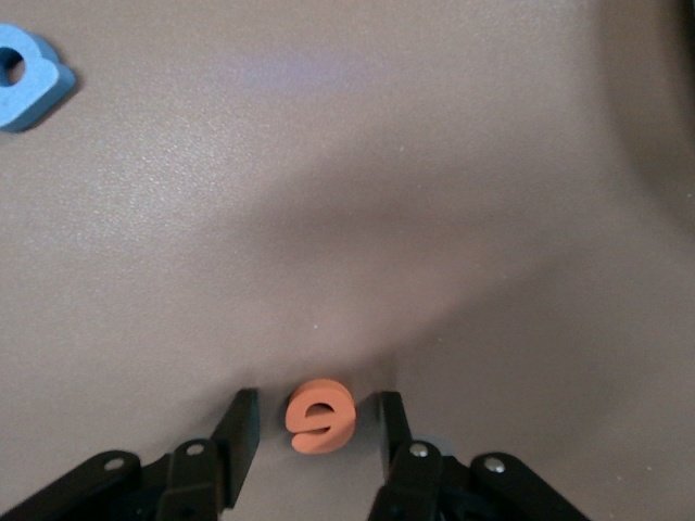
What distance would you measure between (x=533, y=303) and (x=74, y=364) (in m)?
0.168

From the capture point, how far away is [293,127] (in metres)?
0.140

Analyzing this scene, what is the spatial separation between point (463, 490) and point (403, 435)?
2.4 cm

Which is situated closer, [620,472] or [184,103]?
[184,103]

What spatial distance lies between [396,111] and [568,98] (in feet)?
0.194

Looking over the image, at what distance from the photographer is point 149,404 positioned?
152mm

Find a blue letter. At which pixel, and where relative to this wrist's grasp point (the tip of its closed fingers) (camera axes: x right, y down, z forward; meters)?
(27, 76), offset (-0.086, -0.115, -0.039)

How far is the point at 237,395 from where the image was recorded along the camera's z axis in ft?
0.493

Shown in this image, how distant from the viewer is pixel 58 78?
0.125 meters

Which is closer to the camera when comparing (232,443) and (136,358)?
(232,443)

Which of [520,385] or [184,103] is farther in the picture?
[520,385]

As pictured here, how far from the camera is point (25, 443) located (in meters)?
0.152

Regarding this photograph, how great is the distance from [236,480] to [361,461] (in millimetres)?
53

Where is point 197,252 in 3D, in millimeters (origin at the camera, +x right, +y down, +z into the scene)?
(-53, -3, 145)

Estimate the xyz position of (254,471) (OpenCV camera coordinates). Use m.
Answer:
(-0.037, 0.080, 0.160)

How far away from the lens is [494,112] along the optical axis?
0.468 feet

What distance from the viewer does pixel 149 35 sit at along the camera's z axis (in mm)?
133

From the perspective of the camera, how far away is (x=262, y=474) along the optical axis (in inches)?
6.29
